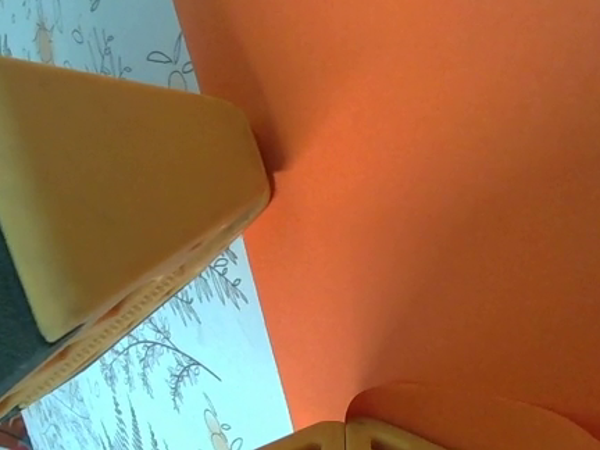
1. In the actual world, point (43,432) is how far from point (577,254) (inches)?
20.1 in.
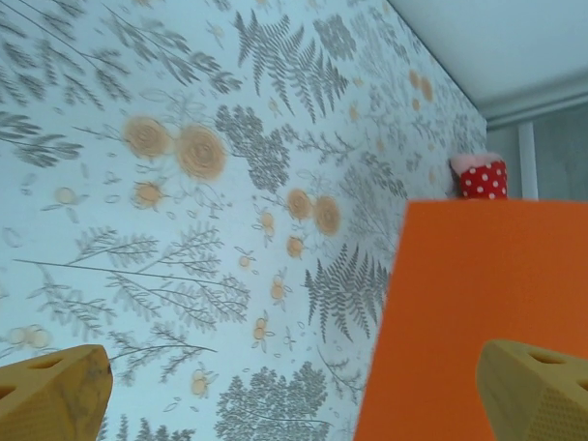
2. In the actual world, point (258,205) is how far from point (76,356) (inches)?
9.3 in.
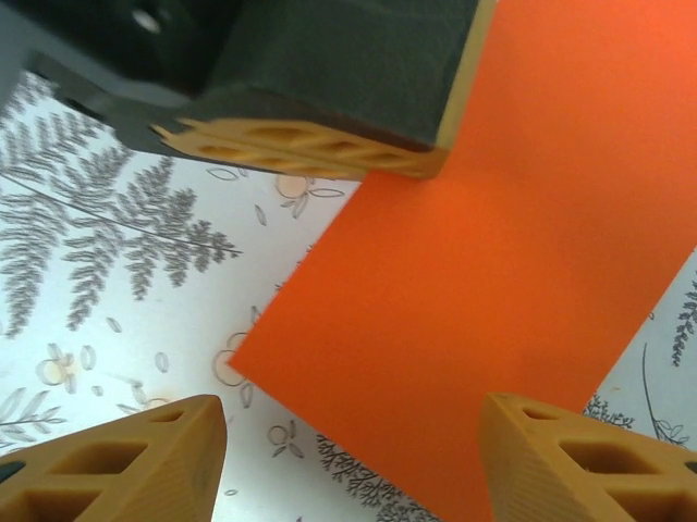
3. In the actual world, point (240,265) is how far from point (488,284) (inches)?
2.9 in.
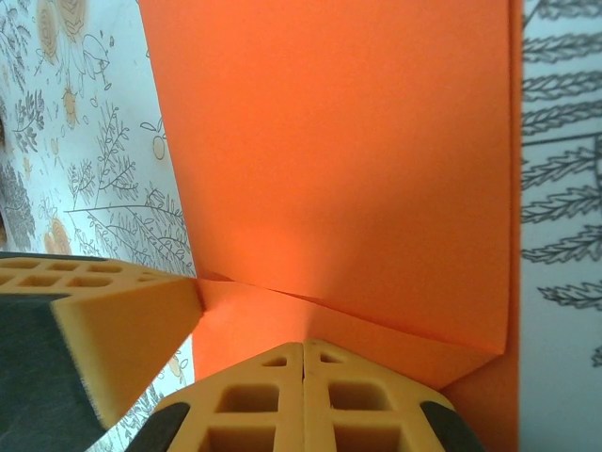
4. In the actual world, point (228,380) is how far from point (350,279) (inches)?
1.3 in.
